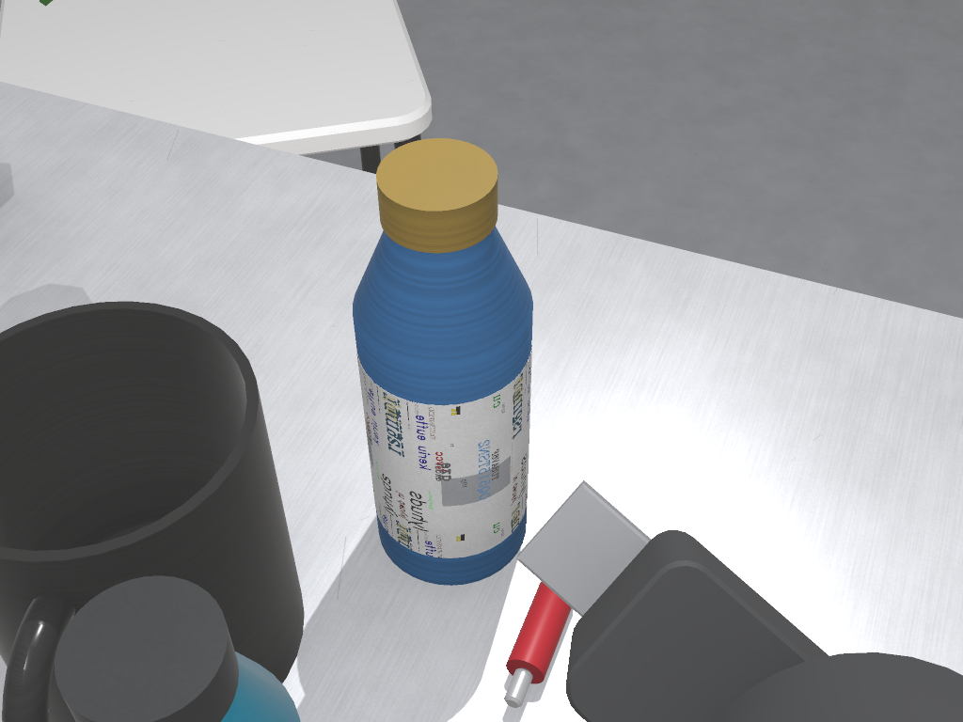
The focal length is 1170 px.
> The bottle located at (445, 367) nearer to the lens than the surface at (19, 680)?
no
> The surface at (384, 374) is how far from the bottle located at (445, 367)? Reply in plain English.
19 millimetres
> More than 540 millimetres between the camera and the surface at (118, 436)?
no
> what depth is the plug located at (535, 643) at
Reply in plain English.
344 millimetres or so.
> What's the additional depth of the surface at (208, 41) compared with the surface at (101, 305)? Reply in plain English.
937 millimetres, approximately.
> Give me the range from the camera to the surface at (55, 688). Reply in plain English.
Somewhere near 306 millimetres.
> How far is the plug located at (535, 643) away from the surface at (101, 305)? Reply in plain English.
Just about 157 millimetres.
